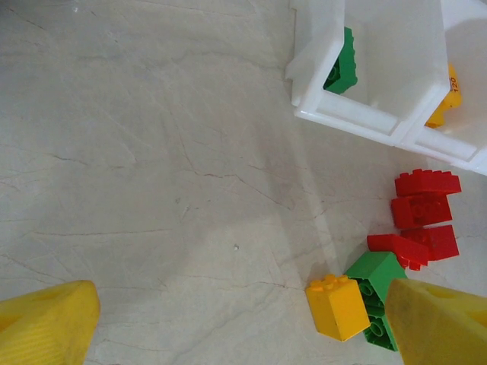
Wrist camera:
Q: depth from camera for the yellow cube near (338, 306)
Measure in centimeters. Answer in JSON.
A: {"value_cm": 23.4}
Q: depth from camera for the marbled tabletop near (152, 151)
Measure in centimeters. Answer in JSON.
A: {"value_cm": 23.5}
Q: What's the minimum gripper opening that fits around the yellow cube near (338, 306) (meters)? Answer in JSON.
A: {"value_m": 0.044}
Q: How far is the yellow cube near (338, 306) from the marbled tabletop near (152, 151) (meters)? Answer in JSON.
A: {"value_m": 0.191}
